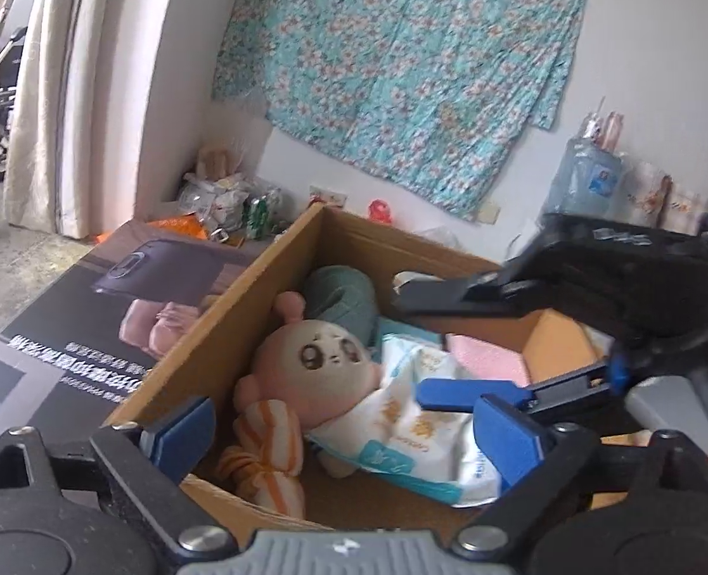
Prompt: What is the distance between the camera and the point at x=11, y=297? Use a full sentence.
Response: The range from the camera to the point at x=11, y=297 is 107.6 cm.

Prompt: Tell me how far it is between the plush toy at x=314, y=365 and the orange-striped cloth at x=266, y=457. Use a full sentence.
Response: The distance of the plush toy at x=314, y=365 from the orange-striped cloth at x=266, y=457 is about 8.1 cm.

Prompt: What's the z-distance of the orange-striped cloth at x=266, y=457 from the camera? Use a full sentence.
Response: Seen from the camera, the orange-striped cloth at x=266, y=457 lies at a depth of 28.9 cm.

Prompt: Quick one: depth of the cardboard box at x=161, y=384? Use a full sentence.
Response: From where the picture was taken, the cardboard box at x=161, y=384 is about 22.2 cm away.

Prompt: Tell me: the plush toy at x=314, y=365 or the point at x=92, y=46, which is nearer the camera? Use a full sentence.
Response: Checking the plush toy at x=314, y=365 against the point at x=92, y=46, the one with less depth is the plush toy at x=314, y=365.

